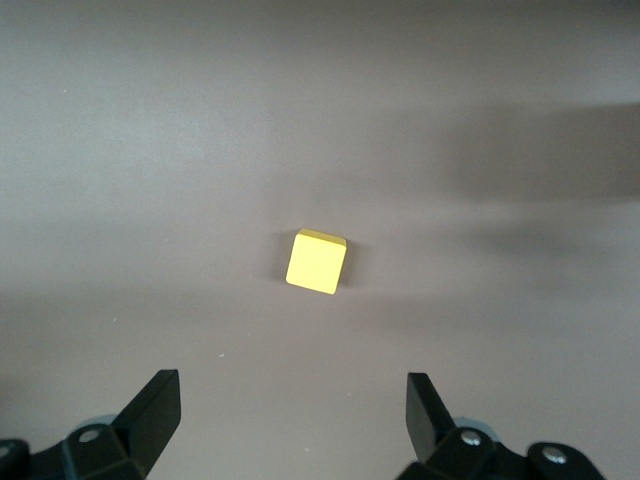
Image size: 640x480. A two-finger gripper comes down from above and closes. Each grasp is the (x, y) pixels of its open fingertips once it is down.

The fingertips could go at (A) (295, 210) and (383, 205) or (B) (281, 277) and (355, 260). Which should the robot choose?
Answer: B

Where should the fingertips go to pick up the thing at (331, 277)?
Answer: [[284, 250], [351, 266]]

